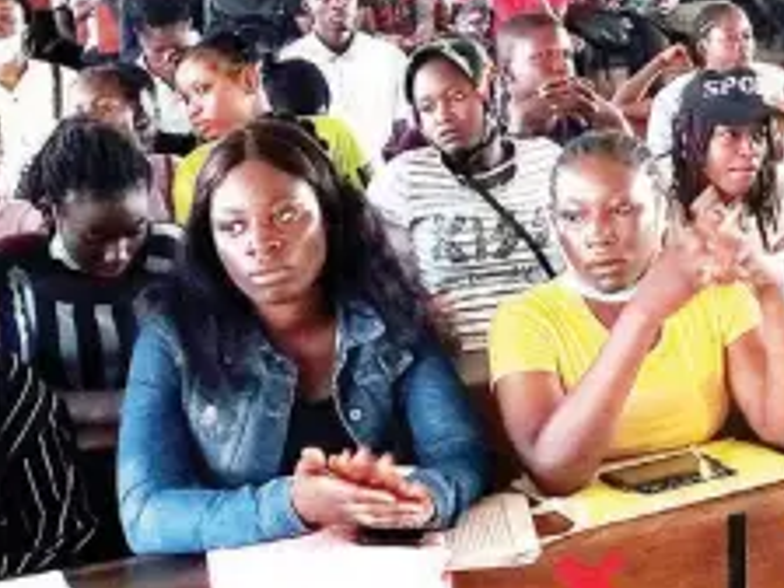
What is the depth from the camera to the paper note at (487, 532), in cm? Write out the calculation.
Edges: (444, 539), (541, 540)
Real size parallel to the image plane ≈ 9.4 cm
Apparent size = √((541 - 444)² + (540 - 539)²) = 97 px
Focal length ≈ 1720 px
Distance = focal length · real size / apparent size = 1720 · 9.4 / 97 = 166.7 cm
